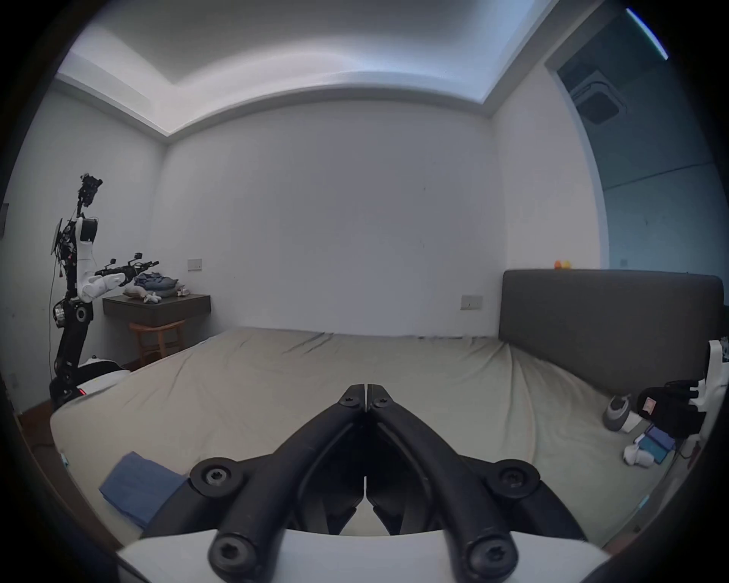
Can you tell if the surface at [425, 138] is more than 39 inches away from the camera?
Yes.
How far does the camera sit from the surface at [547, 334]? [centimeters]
87.8 centimeters.
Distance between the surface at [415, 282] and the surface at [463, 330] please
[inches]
19.8 inches.
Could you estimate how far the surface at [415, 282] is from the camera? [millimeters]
1425 millimeters.
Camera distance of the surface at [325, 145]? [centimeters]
134.0 centimeters.
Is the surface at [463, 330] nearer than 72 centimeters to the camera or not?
No.
